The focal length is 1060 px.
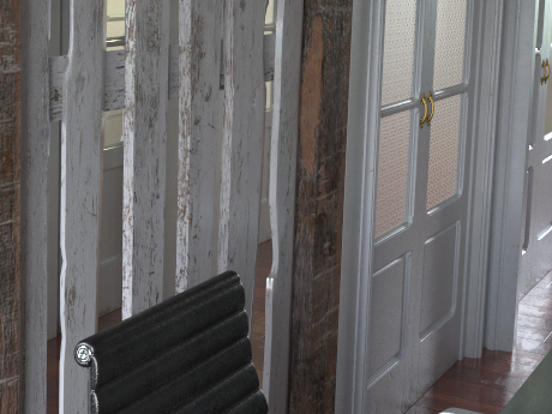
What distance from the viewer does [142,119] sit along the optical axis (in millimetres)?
2208

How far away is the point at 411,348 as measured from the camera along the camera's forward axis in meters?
3.80

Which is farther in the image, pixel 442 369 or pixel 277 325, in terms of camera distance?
pixel 442 369

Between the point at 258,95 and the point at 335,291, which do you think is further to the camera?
the point at 335,291

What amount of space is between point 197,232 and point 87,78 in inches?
21.4

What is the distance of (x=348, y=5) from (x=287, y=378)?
1.03m

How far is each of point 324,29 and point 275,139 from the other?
322mm

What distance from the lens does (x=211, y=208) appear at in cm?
249

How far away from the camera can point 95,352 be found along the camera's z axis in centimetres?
164

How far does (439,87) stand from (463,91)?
25 centimetres

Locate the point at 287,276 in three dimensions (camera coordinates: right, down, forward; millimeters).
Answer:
(33, 183, 2883)

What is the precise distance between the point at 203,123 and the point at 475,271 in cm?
213

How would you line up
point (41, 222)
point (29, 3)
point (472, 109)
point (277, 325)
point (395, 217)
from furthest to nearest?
1. point (472, 109)
2. point (395, 217)
3. point (277, 325)
4. point (41, 222)
5. point (29, 3)

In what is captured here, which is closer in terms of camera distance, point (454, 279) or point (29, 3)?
point (29, 3)

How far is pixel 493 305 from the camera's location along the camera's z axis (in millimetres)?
4375

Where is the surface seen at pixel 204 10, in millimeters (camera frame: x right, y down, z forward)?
(-158, -433, 2340)

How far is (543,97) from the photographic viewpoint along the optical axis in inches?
195

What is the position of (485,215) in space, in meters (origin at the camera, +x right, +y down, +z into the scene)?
(0.83, 0.04, 4.19)

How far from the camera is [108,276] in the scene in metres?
4.75

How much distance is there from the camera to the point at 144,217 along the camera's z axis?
7.45ft

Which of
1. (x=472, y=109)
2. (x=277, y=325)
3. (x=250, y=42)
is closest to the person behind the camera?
(x=250, y=42)

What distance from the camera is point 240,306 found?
1983mm

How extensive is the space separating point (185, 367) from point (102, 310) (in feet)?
9.77
